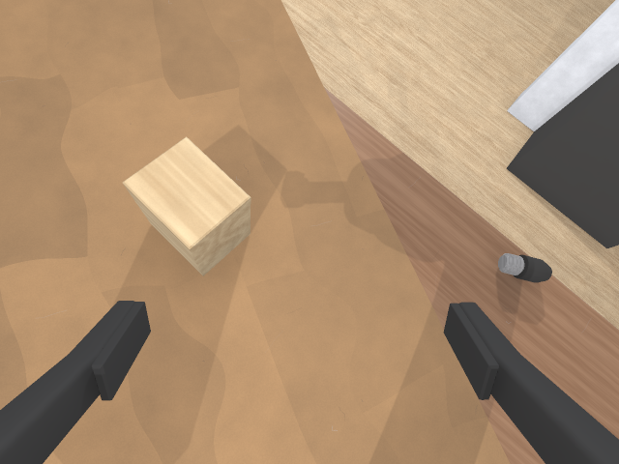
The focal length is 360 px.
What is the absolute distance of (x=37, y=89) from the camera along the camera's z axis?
0.875ft

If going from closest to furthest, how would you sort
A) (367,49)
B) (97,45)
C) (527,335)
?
(527,335) → (97,45) → (367,49)

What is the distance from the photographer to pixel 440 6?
4.739 ft

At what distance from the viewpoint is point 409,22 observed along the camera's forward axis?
4.544ft

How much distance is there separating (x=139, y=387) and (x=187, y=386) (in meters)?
0.03

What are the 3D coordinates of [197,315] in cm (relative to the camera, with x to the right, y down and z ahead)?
(-7.1, 5.3, 23.1)

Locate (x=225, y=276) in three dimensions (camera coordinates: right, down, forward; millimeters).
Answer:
(-56, 30, 242)

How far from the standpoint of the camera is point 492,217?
45.07 inches

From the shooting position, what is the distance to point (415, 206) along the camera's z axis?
284mm

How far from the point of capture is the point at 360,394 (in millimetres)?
230

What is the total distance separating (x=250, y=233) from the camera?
252mm

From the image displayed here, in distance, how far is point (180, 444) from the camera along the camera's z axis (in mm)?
206

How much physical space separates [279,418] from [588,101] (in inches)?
45.36

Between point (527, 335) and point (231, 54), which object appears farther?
point (231, 54)

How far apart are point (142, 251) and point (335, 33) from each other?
4.285ft

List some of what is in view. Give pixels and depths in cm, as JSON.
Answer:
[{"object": "block", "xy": [192, 204], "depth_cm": 19.1}, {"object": "plug", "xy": [525, 268], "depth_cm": 26.4}]

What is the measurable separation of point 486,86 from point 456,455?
55.57 inches

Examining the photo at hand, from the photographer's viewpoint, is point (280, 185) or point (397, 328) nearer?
point (397, 328)
